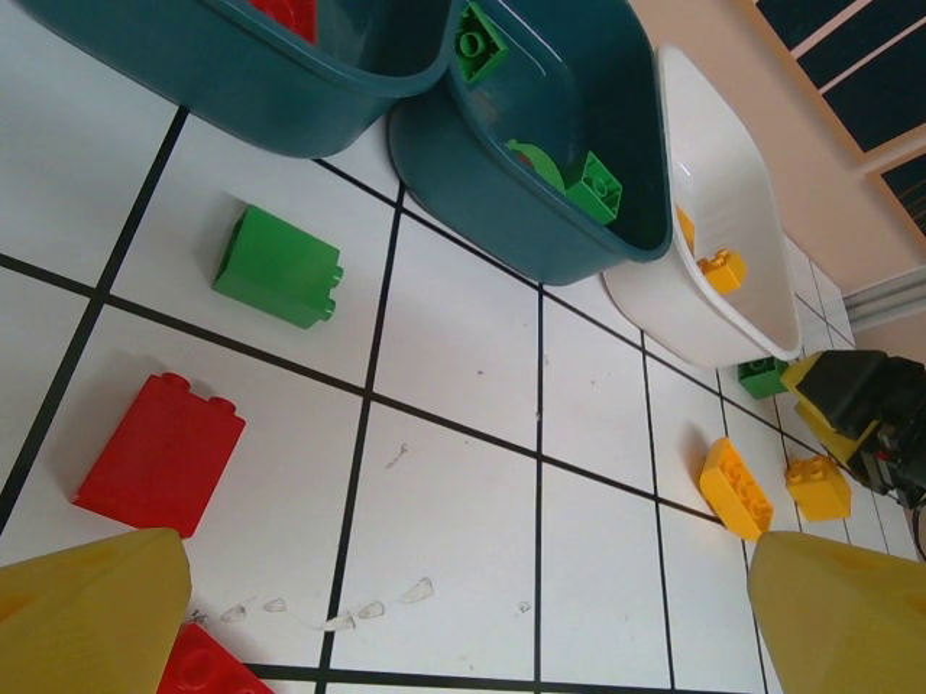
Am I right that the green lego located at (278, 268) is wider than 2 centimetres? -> Yes
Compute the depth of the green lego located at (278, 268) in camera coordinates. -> Approximately 20.8 centimetres
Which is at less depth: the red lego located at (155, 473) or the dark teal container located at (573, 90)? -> The red lego
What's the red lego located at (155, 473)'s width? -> Approximately 3.1 centimetres
